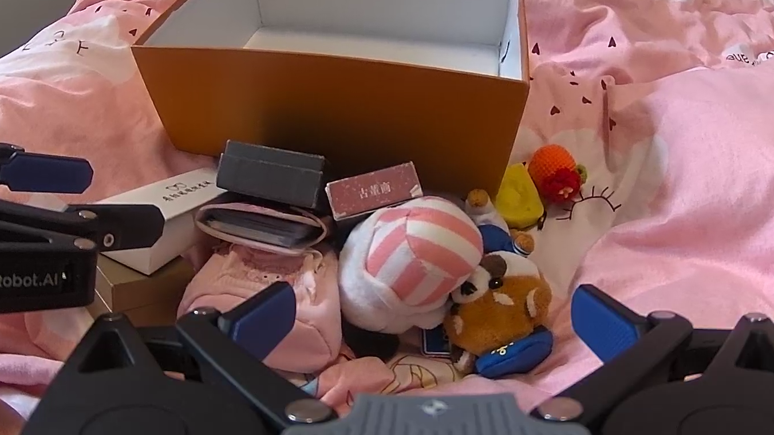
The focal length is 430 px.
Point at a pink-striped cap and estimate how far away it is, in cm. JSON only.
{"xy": [407, 263], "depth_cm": 21.2}
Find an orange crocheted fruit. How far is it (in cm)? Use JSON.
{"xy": [549, 167], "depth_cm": 34.3}
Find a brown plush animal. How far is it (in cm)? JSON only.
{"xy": [499, 303], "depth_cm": 23.8}
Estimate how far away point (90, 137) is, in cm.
27.0
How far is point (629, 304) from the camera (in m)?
0.252
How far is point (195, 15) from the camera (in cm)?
33.5
